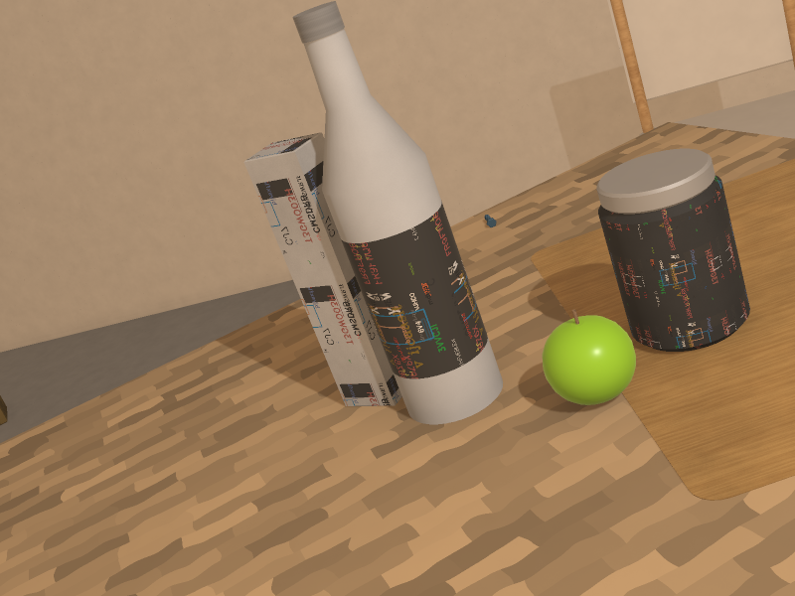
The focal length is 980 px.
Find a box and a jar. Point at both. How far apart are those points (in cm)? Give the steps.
Box: pixel (322, 268), depth ≈ 72.4 cm
Jar: pixel (673, 249), depth ≈ 65.0 cm
Difference in the image plane ≈ 24.0 cm
Depth difference = 72.4 - 65.0 = 7.4 cm
Distance = sqrt(difference in the image plane^2 + depth difference^2) = sqrt(24.0^2 + 7.4^2) = 25.1 cm
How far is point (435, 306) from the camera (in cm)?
67.6
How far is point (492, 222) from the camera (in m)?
1.042
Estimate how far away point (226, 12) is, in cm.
340.1
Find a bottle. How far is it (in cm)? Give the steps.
Pixel: (397, 238)
Edges: (316, 7), (460, 420)
Apparent size = sqrt((460 - 316)^2 + (420 - 7)^2) = 437 px
Physical size ≈ 30.3 cm
Distance = focal length * physical size / apparent size = 980 * 30.3 / 437 = 67.9 cm
